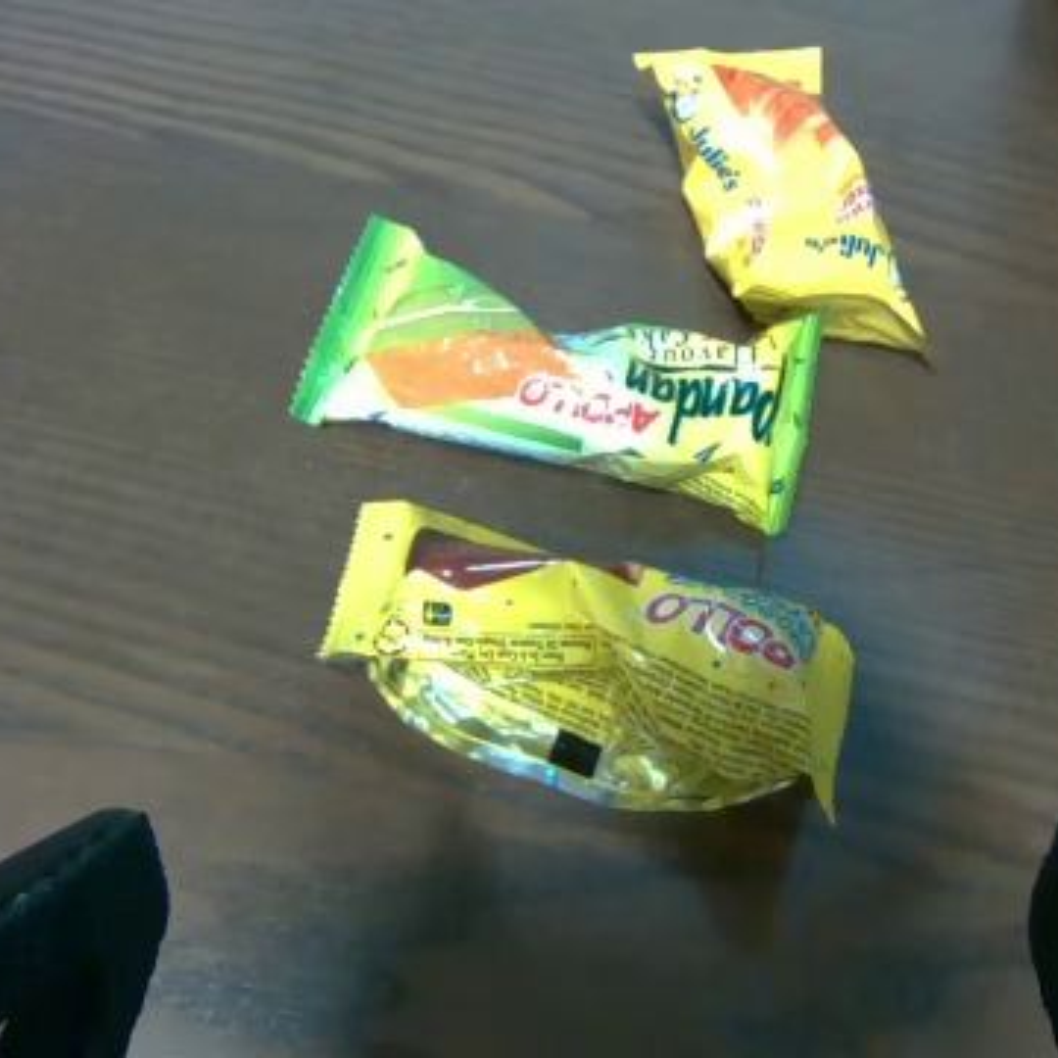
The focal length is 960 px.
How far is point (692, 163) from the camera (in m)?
0.281
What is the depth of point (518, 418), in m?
0.226
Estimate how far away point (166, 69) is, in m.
0.308
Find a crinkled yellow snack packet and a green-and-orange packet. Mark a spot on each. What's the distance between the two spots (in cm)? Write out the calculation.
Crinkled yellow snack packet: at (639, 686), depth ≈ 18.4 cm
Green-and-orange packet: at (659, 407), depth ≈ 22.4 cm
Difference in the image plane ≈ 5.9 cm
Depth difference = 22.4 - 18.4 = 4.0 cm
Total distance = √(difference in the image plane² + depth difference²) = √(5.9² + 4.0²) = 7.1 cm
